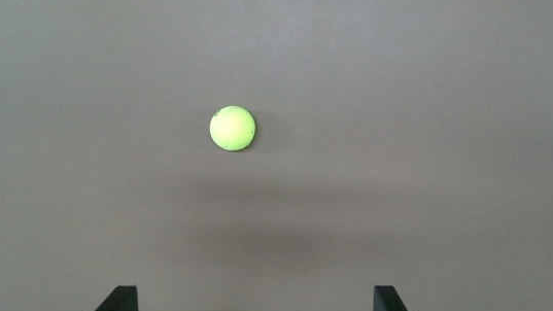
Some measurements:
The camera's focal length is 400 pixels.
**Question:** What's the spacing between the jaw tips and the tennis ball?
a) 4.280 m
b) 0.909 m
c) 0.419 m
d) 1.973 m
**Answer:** c)

